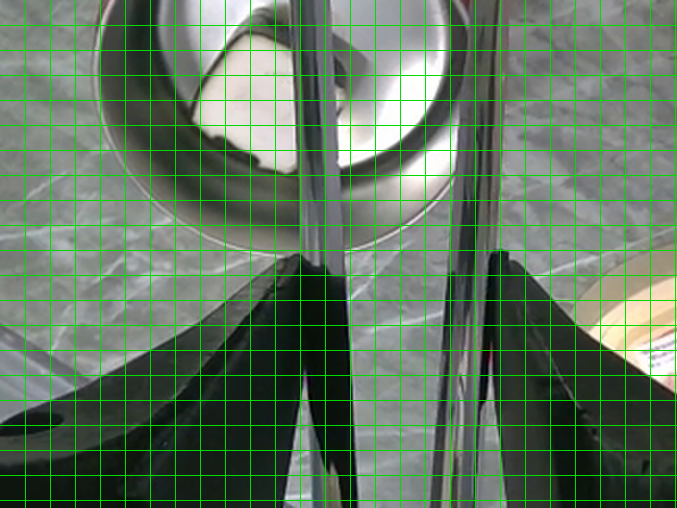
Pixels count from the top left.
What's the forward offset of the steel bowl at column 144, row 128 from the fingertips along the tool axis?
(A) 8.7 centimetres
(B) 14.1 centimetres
(A)
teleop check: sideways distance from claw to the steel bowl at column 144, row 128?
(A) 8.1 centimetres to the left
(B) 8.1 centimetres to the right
(A)
